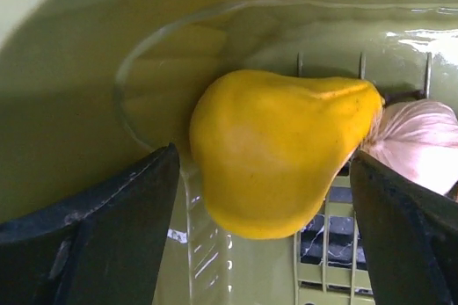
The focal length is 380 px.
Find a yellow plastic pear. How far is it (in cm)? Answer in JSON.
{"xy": [280, 127], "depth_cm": 14.2}
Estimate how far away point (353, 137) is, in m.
0.154
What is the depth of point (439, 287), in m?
0.071
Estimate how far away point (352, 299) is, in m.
0.217
